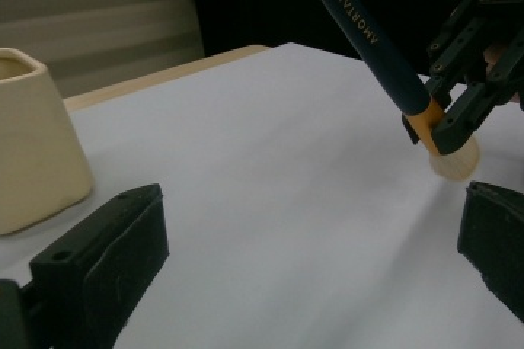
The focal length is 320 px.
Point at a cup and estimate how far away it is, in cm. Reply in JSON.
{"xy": [18, 138], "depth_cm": 20.6}
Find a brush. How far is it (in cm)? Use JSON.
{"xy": [380, 50], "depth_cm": 14.0}
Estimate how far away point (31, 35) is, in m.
1.176
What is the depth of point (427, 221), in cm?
25.8
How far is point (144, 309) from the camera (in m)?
0.192
